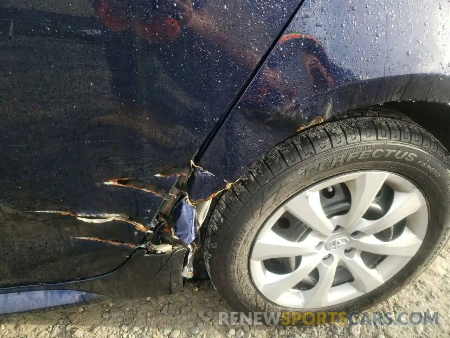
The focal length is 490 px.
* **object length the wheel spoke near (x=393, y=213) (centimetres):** 15.9
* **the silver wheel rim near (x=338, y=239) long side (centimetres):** 40.2
